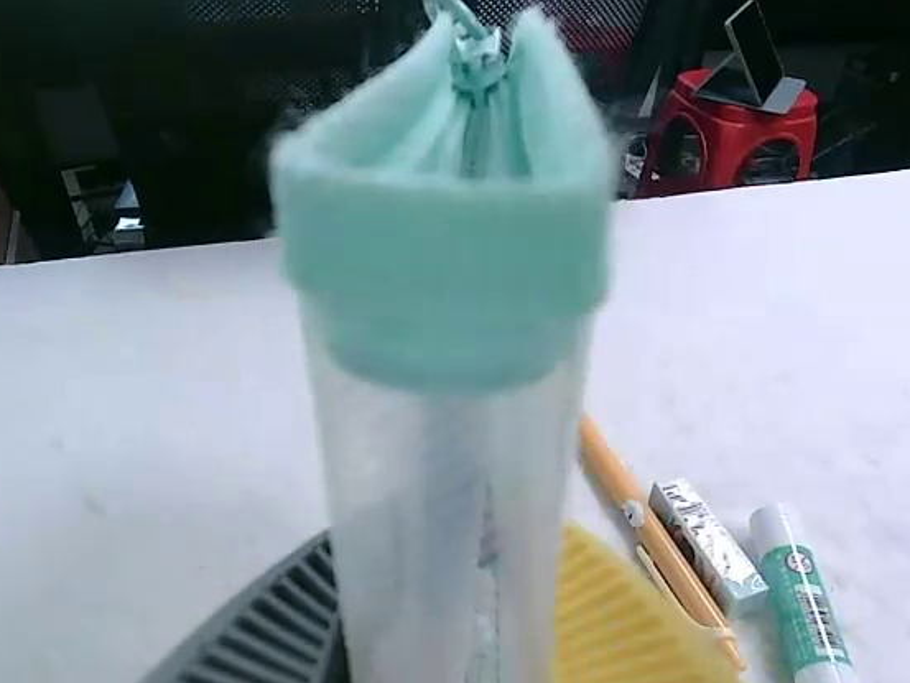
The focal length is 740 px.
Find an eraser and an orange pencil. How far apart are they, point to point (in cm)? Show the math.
Eraser: at (710, 545), depth ≈ 28.9 cm
Orange pencil: at (649, 534), depth ≈ 29.9 cm
Gap across the image ≈ 2.1 cm
Depth gap = 29.9 - 28.9 = 1.0 cm
Straight-line distance = sqrt(gap across the image^2 + depth gap^2) = sqrt(2.1^2 + 1.0^2) = 2.3 cm
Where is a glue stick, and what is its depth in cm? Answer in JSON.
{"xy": [805, 609], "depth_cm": 26.4}
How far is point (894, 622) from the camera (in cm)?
28.0
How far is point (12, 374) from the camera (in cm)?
37.1
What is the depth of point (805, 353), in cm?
40.5
